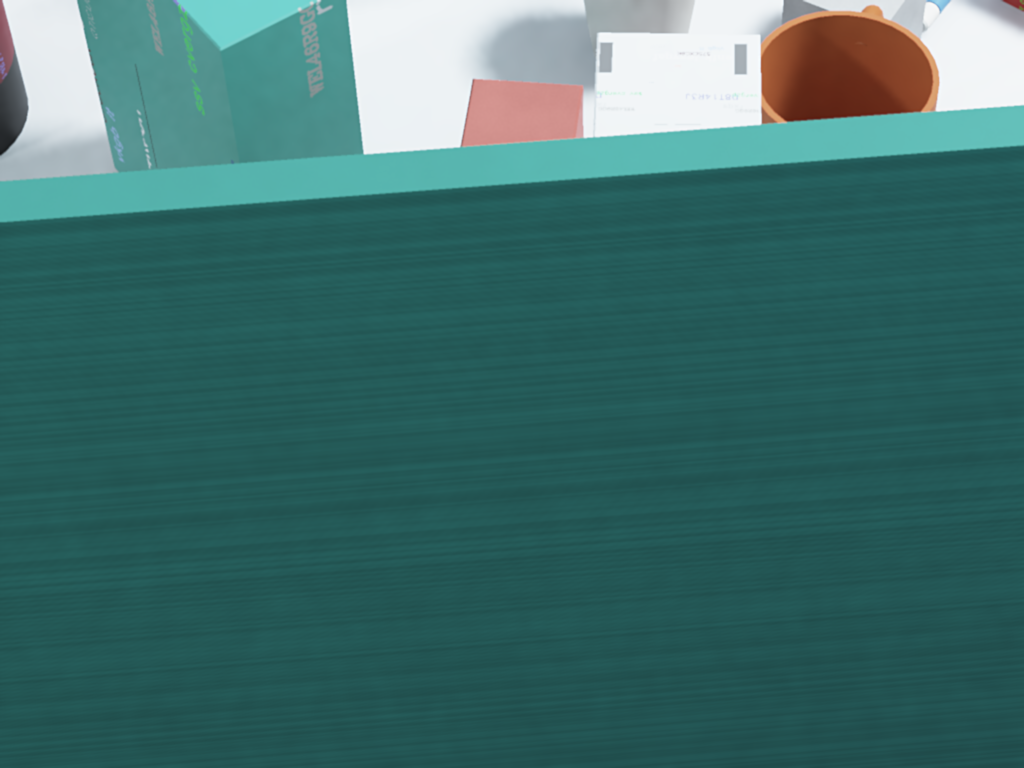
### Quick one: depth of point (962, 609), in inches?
45.5 inches

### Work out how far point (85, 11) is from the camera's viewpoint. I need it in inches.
45.1 inches

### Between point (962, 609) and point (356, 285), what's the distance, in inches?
14.3 inches

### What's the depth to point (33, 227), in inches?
35.8 inches

